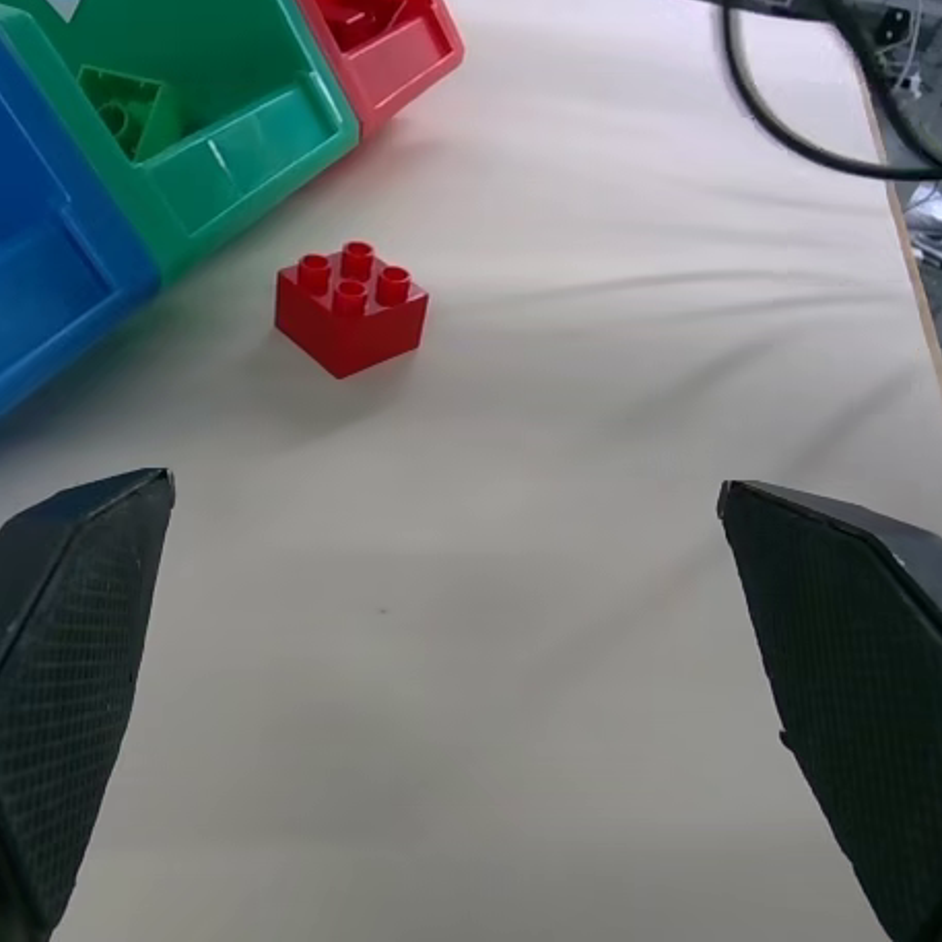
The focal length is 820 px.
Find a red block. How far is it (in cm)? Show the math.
Location: (353, 308)
Endpoints: (284, 333), (410, 282)
Size in pixels = sqrt((410 - 284)^2 + (333 - 282)^2) = 136 px
Actual size: about 3.8 cm
Depth = focal length * actual size / size in pixels = 820 * 3.8 / 136 = 22.9 cm
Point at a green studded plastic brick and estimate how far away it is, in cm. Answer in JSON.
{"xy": [188, 77], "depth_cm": 27.9}
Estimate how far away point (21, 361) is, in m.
0.160
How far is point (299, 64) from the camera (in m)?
0.263
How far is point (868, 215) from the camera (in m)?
0.344
